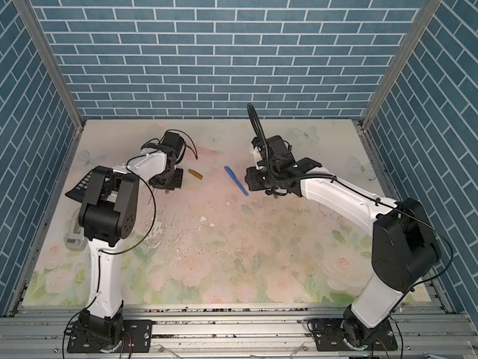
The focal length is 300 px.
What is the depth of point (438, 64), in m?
0.878
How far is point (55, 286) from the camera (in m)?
0.835
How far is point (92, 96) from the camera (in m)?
1.169
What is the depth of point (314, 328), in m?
0.759
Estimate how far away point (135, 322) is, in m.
0.766
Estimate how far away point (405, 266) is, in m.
0.475
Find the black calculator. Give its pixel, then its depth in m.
(77, 193), 0.986 m
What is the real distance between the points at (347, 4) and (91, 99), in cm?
95.6
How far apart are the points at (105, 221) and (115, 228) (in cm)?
2.4
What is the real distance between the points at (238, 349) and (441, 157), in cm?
77.1
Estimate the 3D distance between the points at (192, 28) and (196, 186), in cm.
52.3
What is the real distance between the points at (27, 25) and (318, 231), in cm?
109.8
